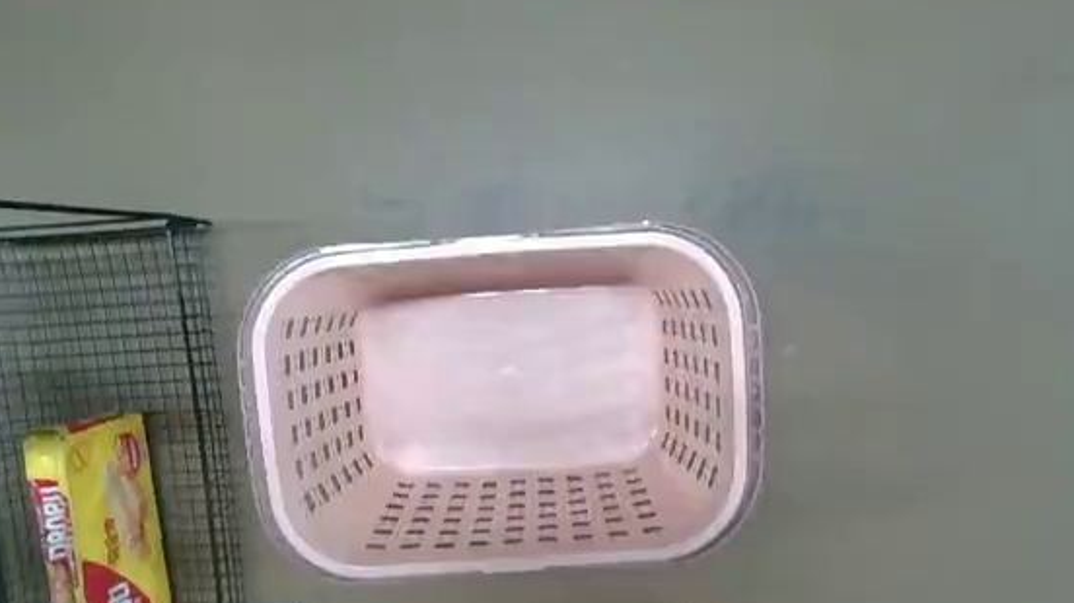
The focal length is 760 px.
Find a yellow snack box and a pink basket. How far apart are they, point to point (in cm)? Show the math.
Yellow snack box: pixel (102, 547), depth ≈ 55.5 cm
Pink basket: pixel (502, 405), depth ≈ 60.3 cm
Gap across the image ≈ 31.4 cm
Depth gap = 60.3 - 55.5 = 4.8 cm
Distance = sqrt(gap across the image^2 + depth gap^2) = sqrt(31.4^2 + 4.8^2) = 31.8 cm
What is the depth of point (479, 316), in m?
0.594
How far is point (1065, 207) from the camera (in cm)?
57.9
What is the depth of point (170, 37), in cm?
57.5
